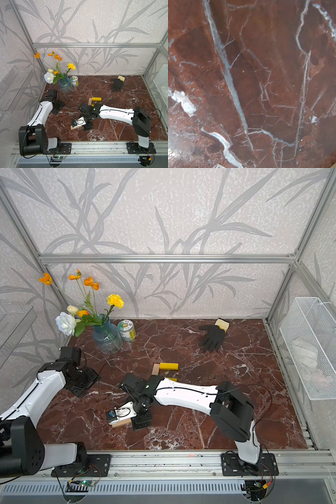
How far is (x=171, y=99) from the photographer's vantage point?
0.460 ft

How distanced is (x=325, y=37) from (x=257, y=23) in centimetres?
9.4

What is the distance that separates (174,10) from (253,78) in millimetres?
104

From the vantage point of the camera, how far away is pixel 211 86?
15.9 cm

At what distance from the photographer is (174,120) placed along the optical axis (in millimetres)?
146

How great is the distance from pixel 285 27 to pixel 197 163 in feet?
0.58

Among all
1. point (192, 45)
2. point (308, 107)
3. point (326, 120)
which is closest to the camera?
point (192, 45)

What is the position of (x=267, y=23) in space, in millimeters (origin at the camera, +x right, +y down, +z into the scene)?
(13, -59, 175)

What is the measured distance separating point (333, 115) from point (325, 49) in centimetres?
9.7

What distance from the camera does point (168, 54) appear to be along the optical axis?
5.17 inches

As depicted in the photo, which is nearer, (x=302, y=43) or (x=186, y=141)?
(x=186, y=141)

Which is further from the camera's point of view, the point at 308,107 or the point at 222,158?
the point at 308,107

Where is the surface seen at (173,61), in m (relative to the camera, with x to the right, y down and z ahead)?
(-0.075, -0.020, 0.135)

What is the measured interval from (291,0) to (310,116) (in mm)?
143

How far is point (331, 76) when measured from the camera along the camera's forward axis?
0.789 feet

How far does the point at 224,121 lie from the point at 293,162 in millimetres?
137

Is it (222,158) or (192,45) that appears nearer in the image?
(192,45)

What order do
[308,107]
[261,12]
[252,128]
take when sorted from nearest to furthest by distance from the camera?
[261,12] < [252,128] < [308,107]

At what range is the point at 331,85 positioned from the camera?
24.5 cm

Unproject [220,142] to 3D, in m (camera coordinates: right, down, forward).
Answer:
(-0.039, 0.067, 0.179)

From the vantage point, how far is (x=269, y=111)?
0.668 feet

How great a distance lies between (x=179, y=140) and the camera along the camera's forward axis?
0.503ft

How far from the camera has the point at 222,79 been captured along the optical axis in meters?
0.16
